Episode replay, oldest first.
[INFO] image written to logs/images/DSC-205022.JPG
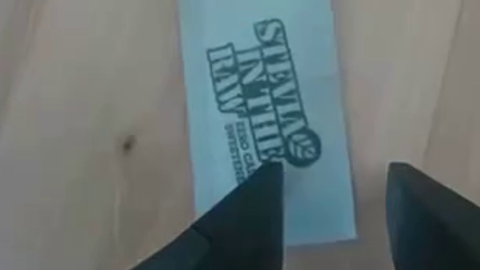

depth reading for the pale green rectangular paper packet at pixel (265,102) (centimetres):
11.5
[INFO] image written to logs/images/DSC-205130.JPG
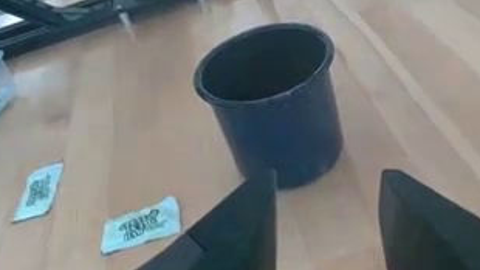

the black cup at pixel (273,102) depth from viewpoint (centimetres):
32.0
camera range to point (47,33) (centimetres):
70.7
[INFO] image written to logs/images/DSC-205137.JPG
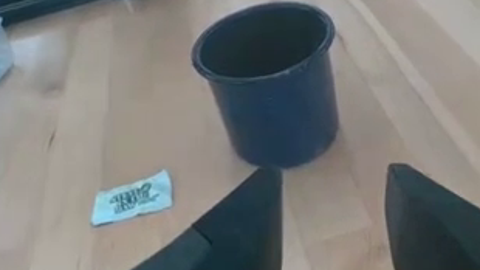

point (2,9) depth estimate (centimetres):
69.9
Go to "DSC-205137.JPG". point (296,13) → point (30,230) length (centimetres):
26.0
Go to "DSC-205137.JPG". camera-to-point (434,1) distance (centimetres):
50.3
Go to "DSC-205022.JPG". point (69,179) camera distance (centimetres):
11.7
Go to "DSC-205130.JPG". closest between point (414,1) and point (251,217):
point (251,217)
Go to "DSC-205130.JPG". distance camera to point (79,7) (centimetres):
73.9
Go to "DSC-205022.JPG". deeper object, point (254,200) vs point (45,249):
point (45,249)
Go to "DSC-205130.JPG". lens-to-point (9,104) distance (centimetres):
61.3
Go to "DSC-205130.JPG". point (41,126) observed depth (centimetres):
55.1
